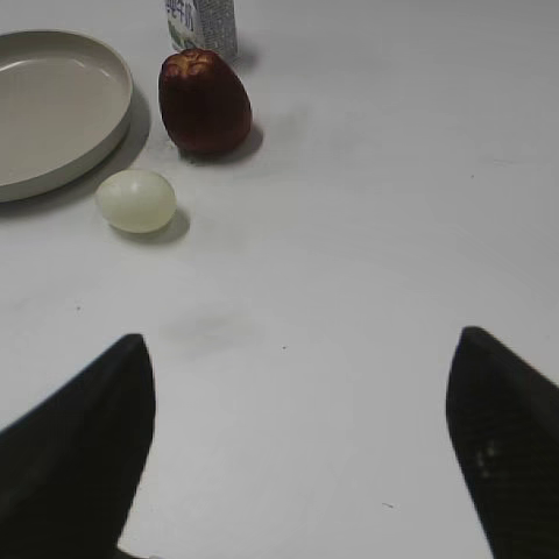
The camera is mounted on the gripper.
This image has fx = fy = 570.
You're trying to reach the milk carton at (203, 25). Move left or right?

Left

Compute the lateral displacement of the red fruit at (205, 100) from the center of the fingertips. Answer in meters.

0.064 m left

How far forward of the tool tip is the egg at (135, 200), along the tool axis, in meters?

0.261 m

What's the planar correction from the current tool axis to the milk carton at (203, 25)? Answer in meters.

0.077 m left, 0.052 m up

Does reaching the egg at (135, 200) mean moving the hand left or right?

Left

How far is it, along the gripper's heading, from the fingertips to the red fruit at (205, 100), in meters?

0.320 m

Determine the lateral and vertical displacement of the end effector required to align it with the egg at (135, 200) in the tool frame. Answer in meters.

0.106 m left, 0.048 m down

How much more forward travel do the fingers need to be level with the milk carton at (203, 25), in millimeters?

427 mm

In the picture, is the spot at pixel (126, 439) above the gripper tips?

No

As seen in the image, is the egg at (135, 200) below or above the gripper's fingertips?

Above

